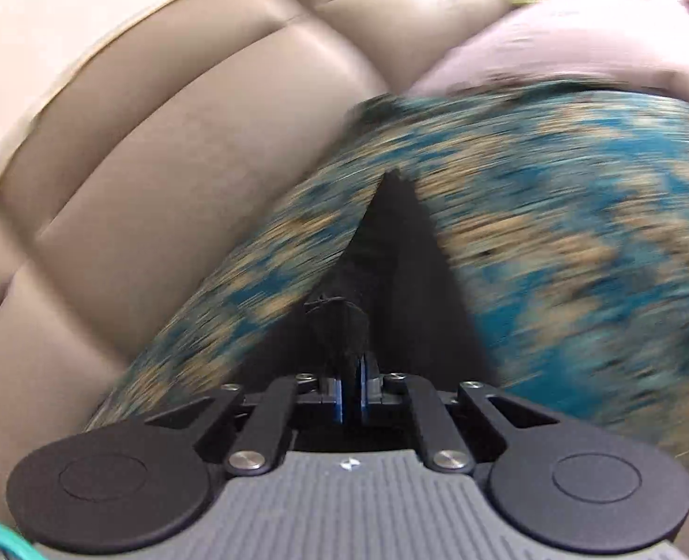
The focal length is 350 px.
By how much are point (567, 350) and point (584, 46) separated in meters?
0.479

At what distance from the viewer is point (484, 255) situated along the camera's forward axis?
7.64 inches

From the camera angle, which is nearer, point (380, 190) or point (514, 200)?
point (514, 200)

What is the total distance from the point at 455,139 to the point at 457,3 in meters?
0.601

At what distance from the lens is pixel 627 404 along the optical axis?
0.101 meters

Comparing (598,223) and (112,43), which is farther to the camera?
(112,43)

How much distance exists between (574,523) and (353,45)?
691 mm

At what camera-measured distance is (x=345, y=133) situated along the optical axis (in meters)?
0.537

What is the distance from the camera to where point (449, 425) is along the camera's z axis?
6.9 centimetres

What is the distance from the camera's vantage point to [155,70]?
0.418m

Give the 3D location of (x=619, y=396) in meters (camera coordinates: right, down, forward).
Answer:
(0.113, 0.049, 0.105)

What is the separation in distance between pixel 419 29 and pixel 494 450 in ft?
2.468

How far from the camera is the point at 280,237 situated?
34.3cm

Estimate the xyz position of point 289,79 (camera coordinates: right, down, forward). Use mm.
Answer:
(-89, -317, 488)

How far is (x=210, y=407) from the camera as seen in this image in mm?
76

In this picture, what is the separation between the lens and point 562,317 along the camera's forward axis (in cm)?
14.5

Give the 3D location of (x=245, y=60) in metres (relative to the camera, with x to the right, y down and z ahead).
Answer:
(-0.161, -0.350, 0.467)

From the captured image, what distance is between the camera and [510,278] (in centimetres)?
17.5

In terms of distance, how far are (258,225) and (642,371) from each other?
1.434ft

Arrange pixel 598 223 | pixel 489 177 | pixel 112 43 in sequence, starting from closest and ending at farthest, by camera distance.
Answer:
pixel 598 223 < pixel 489 177 < pixel 112 43

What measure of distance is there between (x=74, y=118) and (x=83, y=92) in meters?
0.046

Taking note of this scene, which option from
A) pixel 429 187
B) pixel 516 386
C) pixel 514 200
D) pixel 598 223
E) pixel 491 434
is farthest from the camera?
pixel 429 187

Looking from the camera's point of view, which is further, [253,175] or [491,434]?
[253,175]
